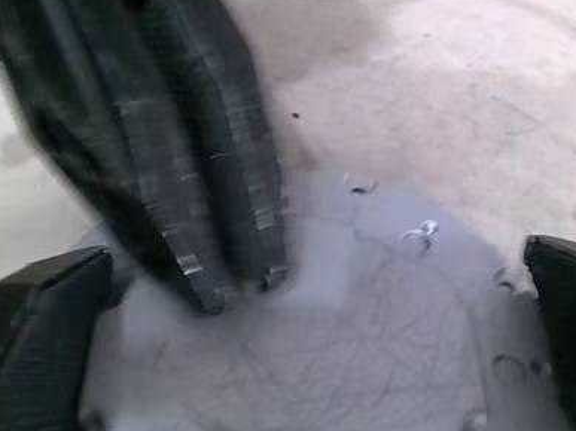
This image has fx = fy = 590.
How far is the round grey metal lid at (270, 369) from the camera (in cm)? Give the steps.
True span ≈ 5.3 cm
Edge pixels: (120, 341), (483, 409)
Span in the image = √((483 − 120)² + (409 − 341)²) = 369 px
Depth = focal length × true span / span in the image = 590 × 5.3 / 369 = 8.5 cm
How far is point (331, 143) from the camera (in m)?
0.163
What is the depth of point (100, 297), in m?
0.092
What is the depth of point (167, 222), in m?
0.081
